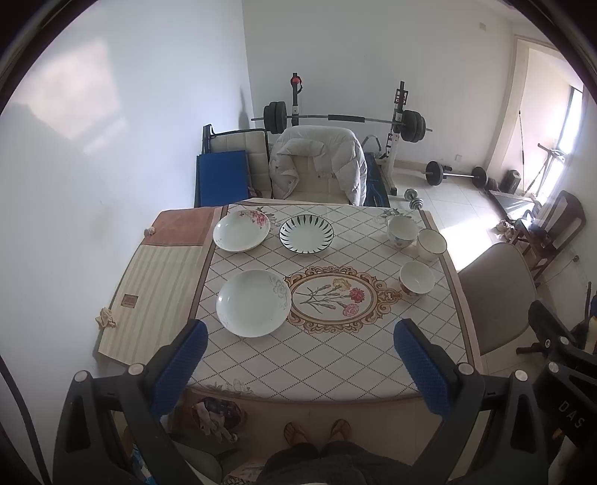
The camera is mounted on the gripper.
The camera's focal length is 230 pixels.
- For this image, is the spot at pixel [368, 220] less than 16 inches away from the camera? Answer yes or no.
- no
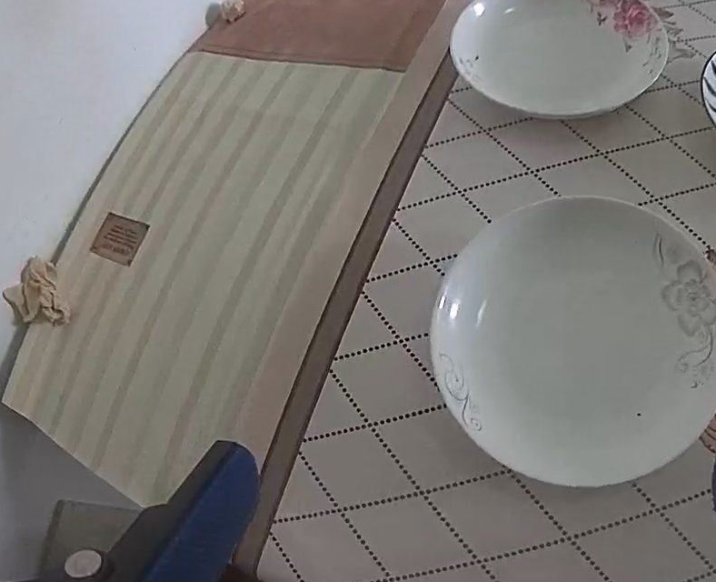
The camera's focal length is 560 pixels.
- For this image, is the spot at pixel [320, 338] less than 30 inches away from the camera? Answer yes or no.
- yes
